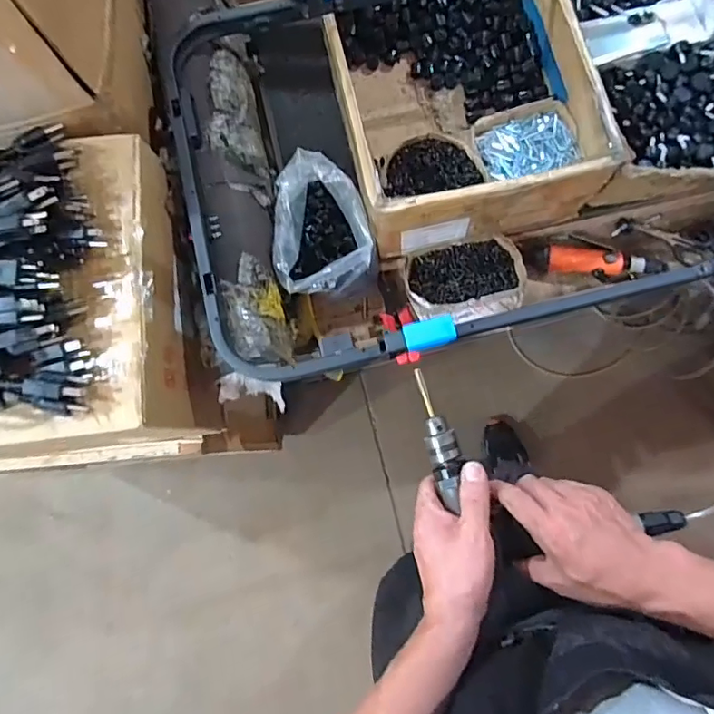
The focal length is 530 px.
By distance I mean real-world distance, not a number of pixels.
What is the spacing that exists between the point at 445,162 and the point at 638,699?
0.679m

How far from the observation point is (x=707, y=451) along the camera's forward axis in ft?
4.540

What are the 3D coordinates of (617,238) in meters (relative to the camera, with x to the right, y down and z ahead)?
(0.437, -0.201, 0.850)

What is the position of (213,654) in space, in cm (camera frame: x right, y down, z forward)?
(-36.0, 75.0, 144.5)

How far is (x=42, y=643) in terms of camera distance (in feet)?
4.793

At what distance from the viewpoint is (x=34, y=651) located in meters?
1.452

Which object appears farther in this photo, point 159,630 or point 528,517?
point 159,630

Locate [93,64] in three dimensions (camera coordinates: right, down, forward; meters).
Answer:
(-0.294, -0.330, 0.586)

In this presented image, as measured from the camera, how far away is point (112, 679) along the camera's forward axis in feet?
4.726

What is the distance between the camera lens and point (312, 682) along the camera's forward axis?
1382 millimetres

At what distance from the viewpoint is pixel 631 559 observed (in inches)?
18.36

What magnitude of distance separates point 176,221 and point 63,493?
3.554 ft

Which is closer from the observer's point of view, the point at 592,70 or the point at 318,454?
the point at 592,70

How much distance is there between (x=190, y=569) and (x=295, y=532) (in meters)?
0.286

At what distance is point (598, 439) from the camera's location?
59.13 inches

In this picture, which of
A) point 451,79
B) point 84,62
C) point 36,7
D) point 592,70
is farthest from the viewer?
point 451,79

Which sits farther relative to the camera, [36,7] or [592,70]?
[592,70]

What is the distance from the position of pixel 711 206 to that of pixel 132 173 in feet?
2.914

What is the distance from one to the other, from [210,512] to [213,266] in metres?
0.971

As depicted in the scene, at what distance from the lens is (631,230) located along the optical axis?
2.807 feet

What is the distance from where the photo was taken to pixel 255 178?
2.279 feet

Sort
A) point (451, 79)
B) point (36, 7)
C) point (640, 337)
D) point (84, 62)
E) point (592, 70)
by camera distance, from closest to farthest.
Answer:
point (36, 7) → point (84, 62) → point (592, 70) → point (451, 79) → point (640, 337)

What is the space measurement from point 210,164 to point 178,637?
1.265m
